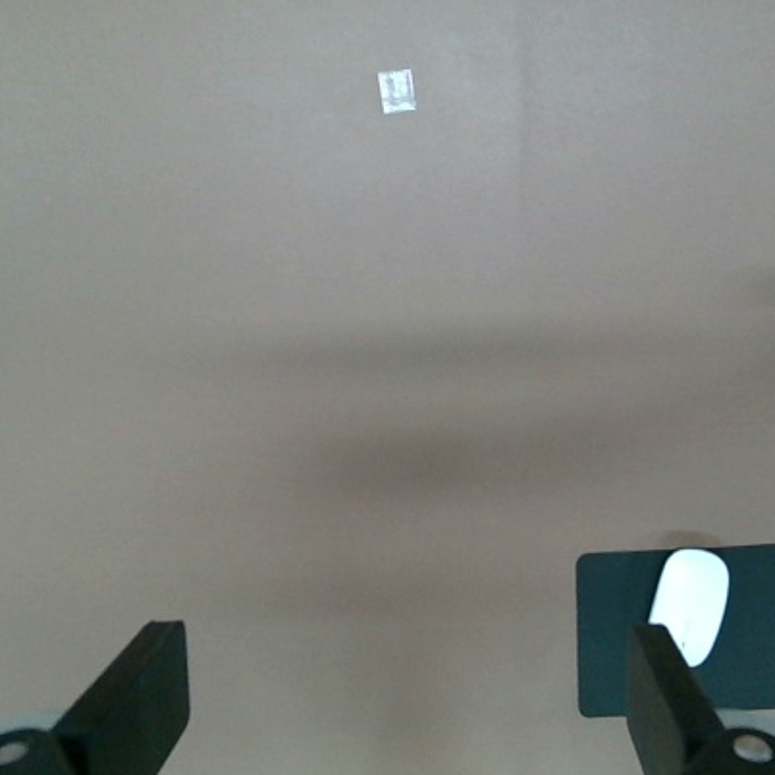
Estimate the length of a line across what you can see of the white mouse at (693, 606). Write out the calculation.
True size ~ 6.2 cm
Endpoints: (653, 597), (723, 614)
Apparent size = sqrt((723 - 653)**2 + (614 - 597)**2) = 72 px
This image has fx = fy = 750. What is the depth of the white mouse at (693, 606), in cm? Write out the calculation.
Depth = focal length * true size / apparent size = 750 * 6.2 / 72 = 64.6 cm
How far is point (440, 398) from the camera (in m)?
0.607
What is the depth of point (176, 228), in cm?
57.9
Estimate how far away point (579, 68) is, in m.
0.549
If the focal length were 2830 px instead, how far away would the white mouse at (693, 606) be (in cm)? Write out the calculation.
Depth = focal length * true size / apparent size = 2830 * 6.2 / 72 = 243.7 cm
